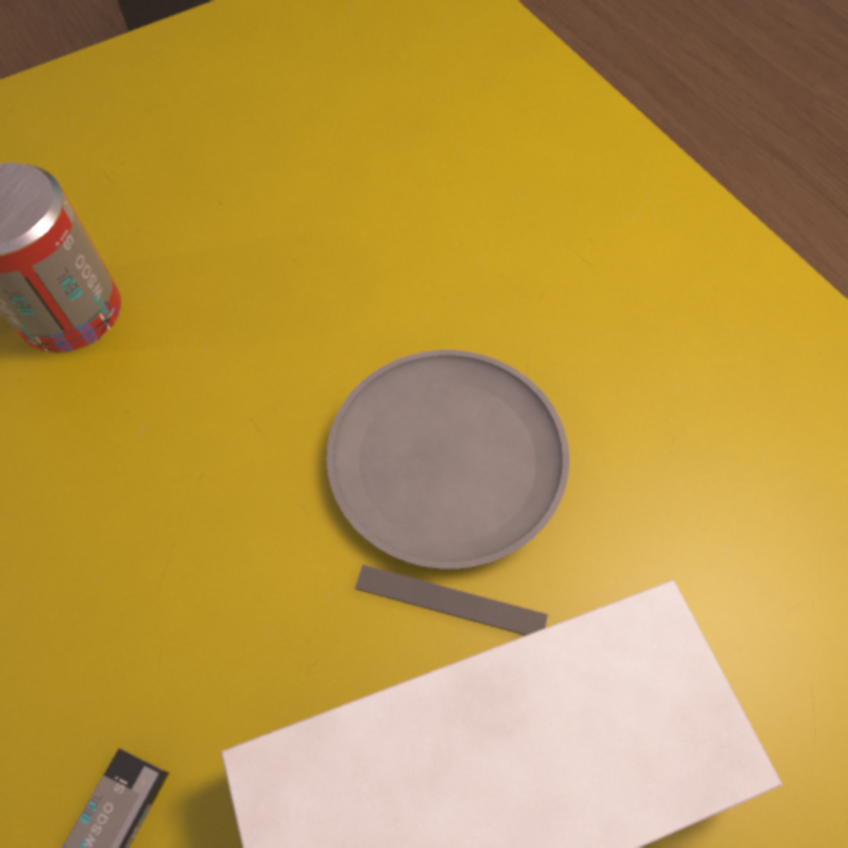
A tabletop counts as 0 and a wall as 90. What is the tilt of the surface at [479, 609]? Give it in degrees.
0 degrees.
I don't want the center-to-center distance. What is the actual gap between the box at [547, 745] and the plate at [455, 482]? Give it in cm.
5.4cm.
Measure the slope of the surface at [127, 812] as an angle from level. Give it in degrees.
0 degrees.
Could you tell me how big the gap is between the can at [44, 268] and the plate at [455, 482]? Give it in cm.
18.0cm.
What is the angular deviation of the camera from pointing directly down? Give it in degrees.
28 degrees.
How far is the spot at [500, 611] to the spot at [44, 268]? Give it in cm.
34.3cm.
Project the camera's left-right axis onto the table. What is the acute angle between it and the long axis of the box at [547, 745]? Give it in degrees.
20 degrees.
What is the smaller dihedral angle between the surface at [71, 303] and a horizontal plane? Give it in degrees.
90 degrees.
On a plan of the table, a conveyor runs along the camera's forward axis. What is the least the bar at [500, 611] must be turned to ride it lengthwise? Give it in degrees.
74 degrees.
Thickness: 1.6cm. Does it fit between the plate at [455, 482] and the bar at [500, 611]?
No.
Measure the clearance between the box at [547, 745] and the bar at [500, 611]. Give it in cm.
0.5cm.
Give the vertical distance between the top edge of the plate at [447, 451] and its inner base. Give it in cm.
1.1cm.
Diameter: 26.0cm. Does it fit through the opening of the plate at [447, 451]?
No.
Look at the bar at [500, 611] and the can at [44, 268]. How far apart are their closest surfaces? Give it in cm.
25.0cm.
